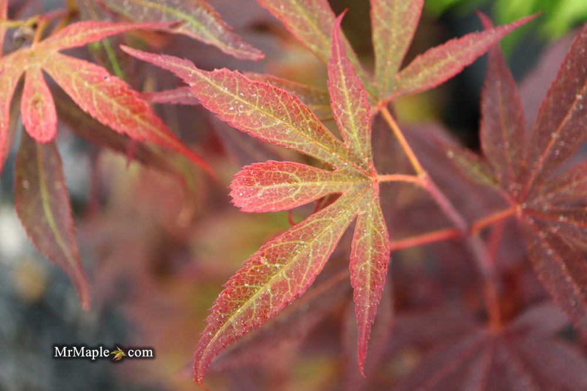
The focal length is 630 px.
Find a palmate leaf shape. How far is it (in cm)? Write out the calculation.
Pixel: (290, 192)
Opposite edges: (337, 19), (360, 368)
Span in pixels = sqrt((360 - 337)^2 + (368 - 19)^2) = 350 px
Actual span: about 6.5 cm
Distance = focal length * actual span / span in pixels = 630 * 6.5 / 350 = 11.7 cm
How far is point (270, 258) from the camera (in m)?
0.115
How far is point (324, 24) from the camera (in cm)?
13.3
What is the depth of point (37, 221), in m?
0.149
